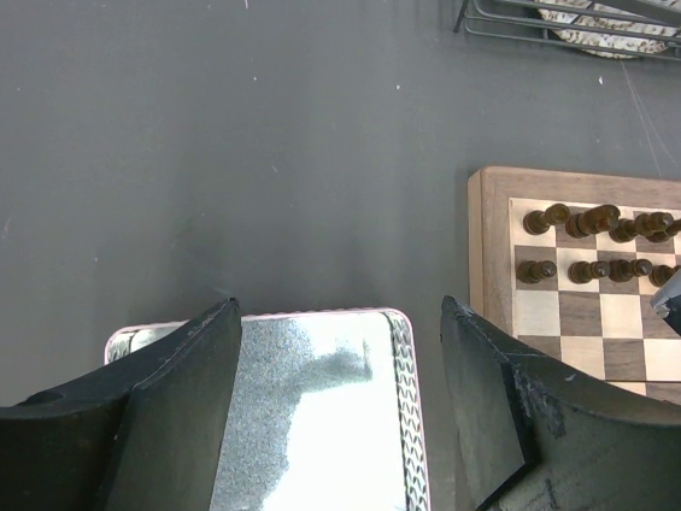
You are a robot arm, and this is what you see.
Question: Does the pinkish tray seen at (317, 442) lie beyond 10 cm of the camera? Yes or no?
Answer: yes

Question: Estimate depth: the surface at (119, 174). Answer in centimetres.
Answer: 31.1

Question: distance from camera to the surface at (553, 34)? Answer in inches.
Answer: 14.7

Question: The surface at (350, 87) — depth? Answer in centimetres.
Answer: 34.4

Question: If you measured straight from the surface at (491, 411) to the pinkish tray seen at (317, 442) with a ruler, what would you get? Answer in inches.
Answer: 8.9

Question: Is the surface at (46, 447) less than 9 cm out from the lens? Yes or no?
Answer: yes

